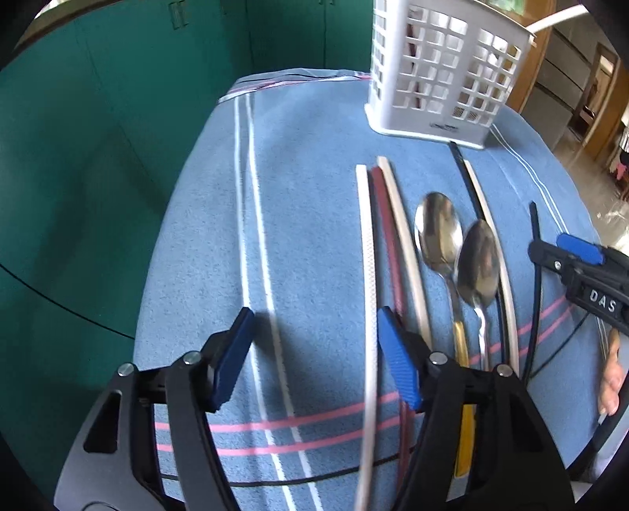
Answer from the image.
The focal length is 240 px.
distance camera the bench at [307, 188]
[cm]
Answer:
17.2
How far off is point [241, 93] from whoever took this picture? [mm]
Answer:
250
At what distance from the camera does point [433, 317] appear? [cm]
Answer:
12.5
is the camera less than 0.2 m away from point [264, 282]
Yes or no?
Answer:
yes
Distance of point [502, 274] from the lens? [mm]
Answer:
134
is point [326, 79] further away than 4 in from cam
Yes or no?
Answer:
yes
